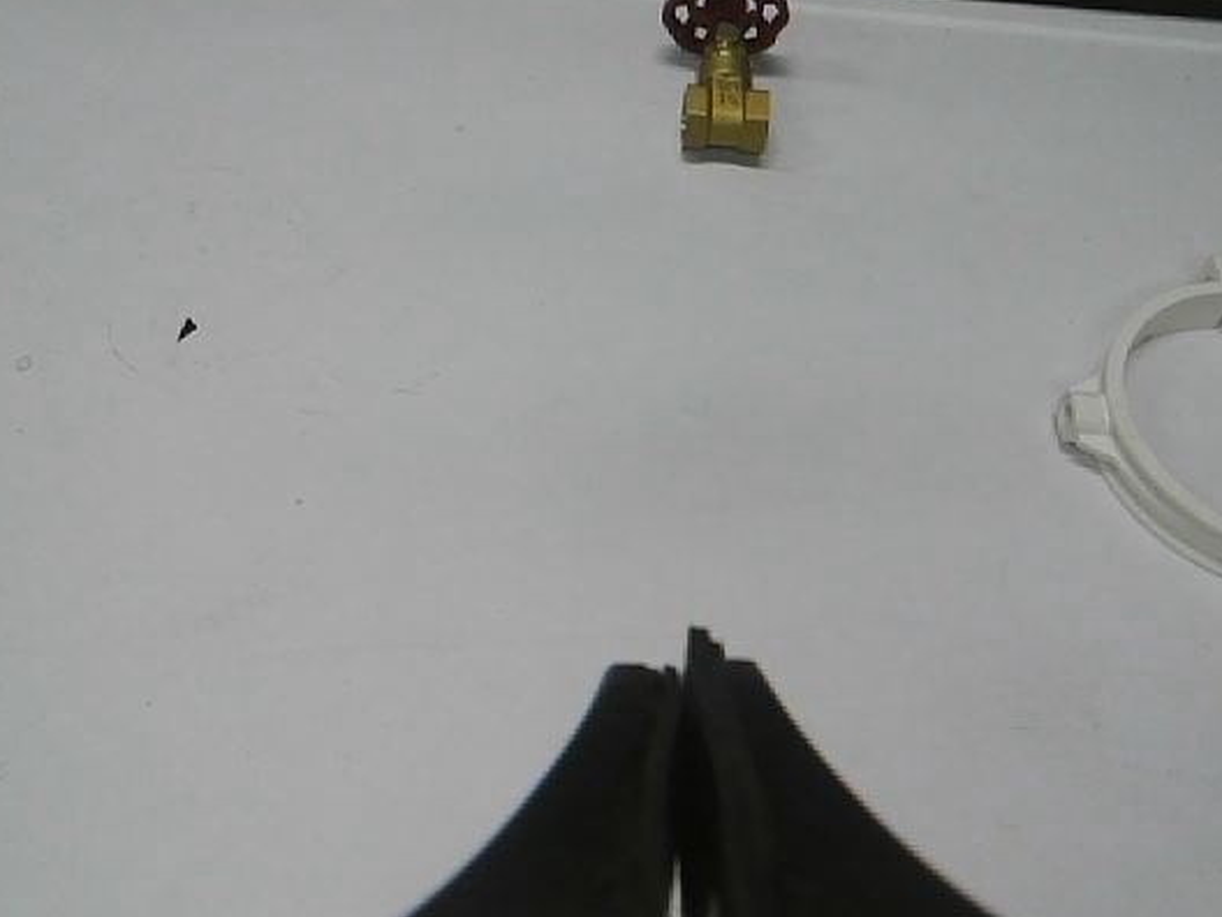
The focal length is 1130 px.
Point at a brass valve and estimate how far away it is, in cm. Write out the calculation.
Location: (725, 112)
Edge pixels: (692, 84), (766, 91)
Apparent span = √((766 − 692)² + (91 − 84)²) = 74 px
Actual span ≈ 3.0 cm
Depth = focal length × actual span ÷ apparent span = 1130 × 3.0 ÷ 74 = 45.8 cm
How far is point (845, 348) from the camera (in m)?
0.41
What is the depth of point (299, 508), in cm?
35.7
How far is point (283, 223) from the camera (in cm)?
42.1
